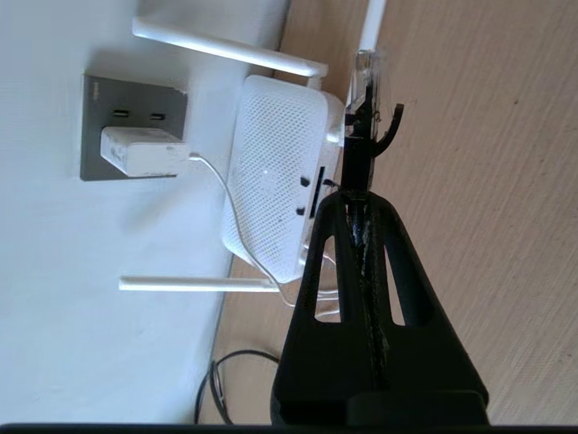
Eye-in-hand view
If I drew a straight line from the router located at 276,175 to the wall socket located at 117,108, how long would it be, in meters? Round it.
about 0.15 meters
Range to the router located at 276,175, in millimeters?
about 393 millimeters
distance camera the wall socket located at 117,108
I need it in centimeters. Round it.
about 32 centimeters
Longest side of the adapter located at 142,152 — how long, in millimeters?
about 71 millimeters
